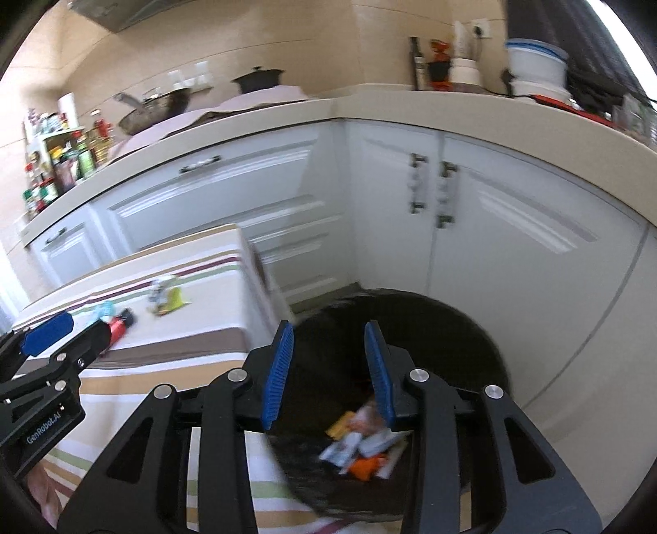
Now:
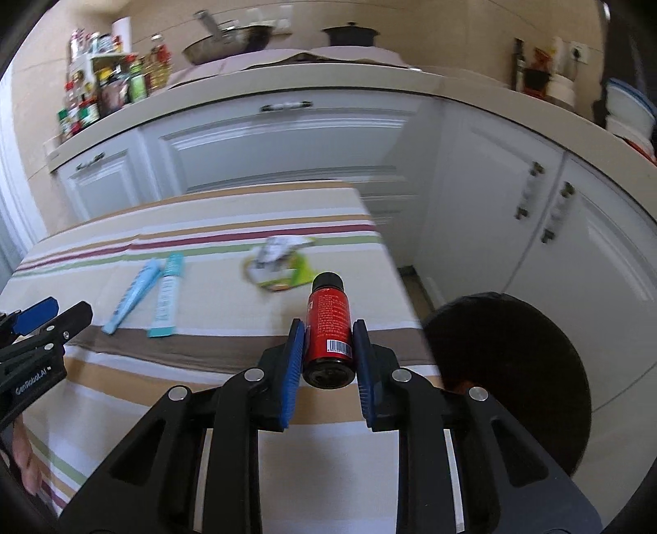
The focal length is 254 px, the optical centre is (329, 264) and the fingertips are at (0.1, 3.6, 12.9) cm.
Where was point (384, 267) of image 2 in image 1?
[233, 286]
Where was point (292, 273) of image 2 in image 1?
[166, 301]
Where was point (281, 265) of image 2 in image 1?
[160, 298]
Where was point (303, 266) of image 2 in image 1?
[178, 295]
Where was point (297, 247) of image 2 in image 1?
[165, 283]
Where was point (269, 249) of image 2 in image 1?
[154, 288]
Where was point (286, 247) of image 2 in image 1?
[157, 284]
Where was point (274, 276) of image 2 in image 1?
[156, 305]
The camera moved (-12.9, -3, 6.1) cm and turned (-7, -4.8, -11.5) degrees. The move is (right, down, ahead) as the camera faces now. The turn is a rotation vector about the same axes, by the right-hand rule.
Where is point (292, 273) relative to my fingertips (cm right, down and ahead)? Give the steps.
Match in image 1: (166, 301)
Lens distortion: too large to triangulate
Estimated depth ≈ 19.0 cm
Right of the camera = (x - centre x) · depth / focal length = (292 - 329) · 19.0 / 254 = -2.8 cm
Down from the camera = (y - centre y) · depth / focal length = (273 - 264) · 19.0 / 254 = 0.7 cm
Offset = (right, down, depth) - fingertips = (-2.8, 0.7, 19.0) - (0.1, 3.6, 12.9) = (-2.9, -2.9, 6.1) cm
Would the fingertips close on that exact spot? no
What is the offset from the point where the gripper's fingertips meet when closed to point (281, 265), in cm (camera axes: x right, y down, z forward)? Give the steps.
Match in image 1: (160, 298)
Lens distortion: too large to triangulate
Estimated depth ≈ 18.3 cm
Right of the camera = (x - centre x) · depth / focal length = (281 - 329) · 18.3 / 254 = -3.5 cm
Down from the camera = (y - centre y) · depth / focal length = (265 - 264) · 18.3 / 254 = 0.1 cm
Offset = (right, down, depth) - fingertips = (-3.5, 0.1, 18.3) - (0.1, 3.6, 12.9) = (-3.6, -3.5, 5.4) cm
Would the fingertips close on that exact spot? no
